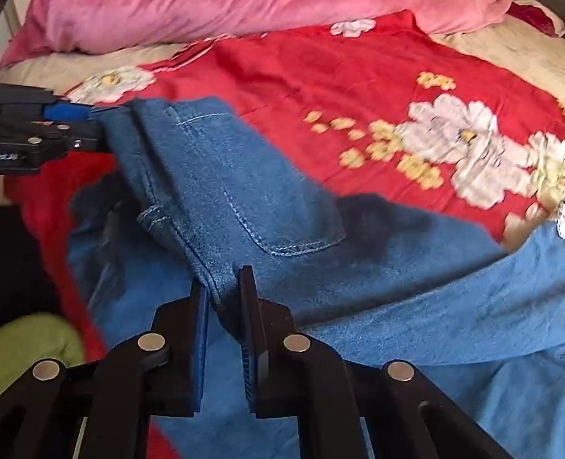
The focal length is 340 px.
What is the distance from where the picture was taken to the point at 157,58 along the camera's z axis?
47.8cm

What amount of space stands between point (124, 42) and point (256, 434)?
600 mm

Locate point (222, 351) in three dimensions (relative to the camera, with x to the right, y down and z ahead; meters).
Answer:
(-0.032, 0.070, 0.182)

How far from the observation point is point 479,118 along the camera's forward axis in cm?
33.8

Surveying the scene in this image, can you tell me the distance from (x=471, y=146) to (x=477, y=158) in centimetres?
1.7

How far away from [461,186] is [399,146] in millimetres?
72

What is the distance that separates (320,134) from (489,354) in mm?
245

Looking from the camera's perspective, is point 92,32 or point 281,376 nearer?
point 281,376

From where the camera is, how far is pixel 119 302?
0.18 m

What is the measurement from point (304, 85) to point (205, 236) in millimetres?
300

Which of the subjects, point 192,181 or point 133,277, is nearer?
point 192,181

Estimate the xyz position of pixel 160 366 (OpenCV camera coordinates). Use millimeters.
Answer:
(-28, 34, 75)

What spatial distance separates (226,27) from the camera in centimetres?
49.8

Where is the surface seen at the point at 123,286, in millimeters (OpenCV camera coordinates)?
(-92, 36, 182)

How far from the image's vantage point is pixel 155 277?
0.625 ft

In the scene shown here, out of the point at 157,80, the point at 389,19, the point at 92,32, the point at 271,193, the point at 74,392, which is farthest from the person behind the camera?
the point at 389,19

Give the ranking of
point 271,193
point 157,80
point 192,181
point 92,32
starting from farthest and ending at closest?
point 92,32 > point 157,80 > point 271,193 > point 192,181

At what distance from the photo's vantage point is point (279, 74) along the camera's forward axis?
393 mm

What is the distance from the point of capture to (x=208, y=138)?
0.582ft

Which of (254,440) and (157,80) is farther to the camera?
(157,80)

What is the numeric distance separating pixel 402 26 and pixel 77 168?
615mm

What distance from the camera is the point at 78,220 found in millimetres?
212

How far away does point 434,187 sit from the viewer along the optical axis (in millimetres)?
273
